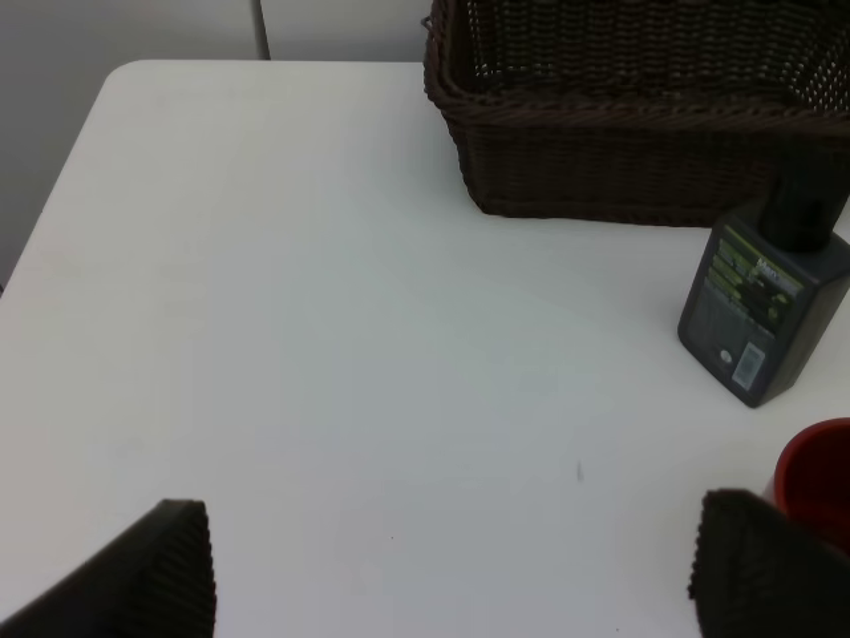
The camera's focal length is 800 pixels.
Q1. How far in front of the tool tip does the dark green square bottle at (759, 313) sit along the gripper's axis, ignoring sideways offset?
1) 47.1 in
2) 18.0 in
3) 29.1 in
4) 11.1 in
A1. 4)

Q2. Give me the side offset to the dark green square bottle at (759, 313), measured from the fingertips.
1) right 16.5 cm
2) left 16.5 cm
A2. 1)

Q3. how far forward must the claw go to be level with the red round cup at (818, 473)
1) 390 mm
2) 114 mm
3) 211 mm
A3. 3)

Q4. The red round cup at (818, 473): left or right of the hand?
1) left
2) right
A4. 2)

